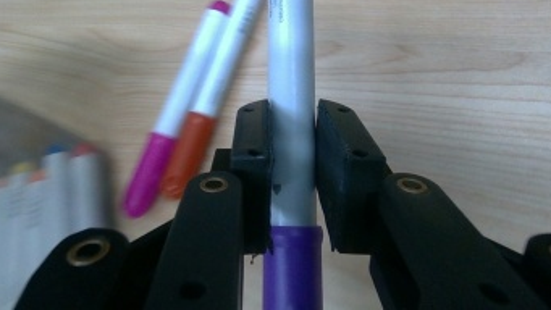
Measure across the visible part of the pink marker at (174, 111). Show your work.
Actual size ≈ 13.4 cm
Edges: (131, 217), (220, 0)
Size in the image = sqrt((220 - 131)^2 + (217 - 0)^2) = 235 px
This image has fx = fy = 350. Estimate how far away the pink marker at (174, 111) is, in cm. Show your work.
Depth = focal length * actual size / size in the image = 350 * 13.4 / 235 = 20.0 cm
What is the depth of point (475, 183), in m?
0.149
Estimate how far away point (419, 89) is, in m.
0.170
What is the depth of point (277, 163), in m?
0.096
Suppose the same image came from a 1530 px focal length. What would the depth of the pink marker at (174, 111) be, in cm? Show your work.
Depth = focal length * actual size / size in the image = 1530 * 13.4 / 235 = 87.2 cm
